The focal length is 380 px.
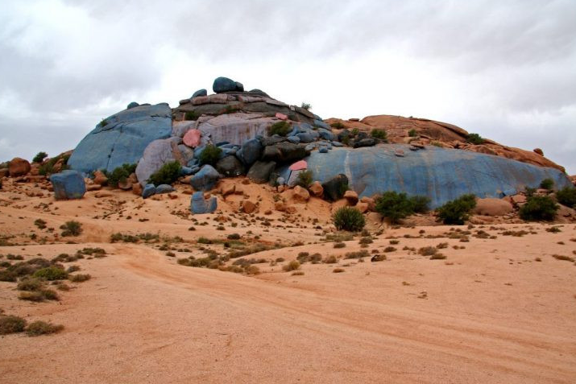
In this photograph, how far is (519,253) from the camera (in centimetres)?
1239

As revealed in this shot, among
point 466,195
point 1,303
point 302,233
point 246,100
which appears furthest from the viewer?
point 246,100

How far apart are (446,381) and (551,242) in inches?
484

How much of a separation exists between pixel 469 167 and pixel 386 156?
769 centimetres

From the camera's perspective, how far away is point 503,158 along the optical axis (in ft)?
119

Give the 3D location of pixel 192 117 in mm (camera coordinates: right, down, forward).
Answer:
(-12350, -9746, 49534)

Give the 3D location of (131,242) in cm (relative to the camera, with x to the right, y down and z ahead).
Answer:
(-879, 286, 2141)

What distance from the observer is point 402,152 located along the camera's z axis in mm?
37424

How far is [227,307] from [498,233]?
15.3 metres

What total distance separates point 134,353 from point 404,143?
42510 millimetres

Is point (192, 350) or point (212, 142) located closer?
point (192, 350)

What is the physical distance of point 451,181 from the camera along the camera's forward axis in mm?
34034

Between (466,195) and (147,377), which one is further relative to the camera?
(466,195)

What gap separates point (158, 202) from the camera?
33245 mm

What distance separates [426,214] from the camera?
3201cm

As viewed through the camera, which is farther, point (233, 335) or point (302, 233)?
point (302, 233)

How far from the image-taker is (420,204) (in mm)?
32376

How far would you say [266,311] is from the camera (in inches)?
293

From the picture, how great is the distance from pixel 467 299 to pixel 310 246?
8.70 m

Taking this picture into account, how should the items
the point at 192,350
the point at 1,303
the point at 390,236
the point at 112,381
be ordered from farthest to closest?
the point at 390,236 > the point at 1,303 > the point at 192,350 > the point at 112,381

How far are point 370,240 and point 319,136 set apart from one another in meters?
29.8

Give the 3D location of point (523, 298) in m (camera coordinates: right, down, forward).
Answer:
(5.36, 2.42, 8.41)

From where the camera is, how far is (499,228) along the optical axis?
2015cm
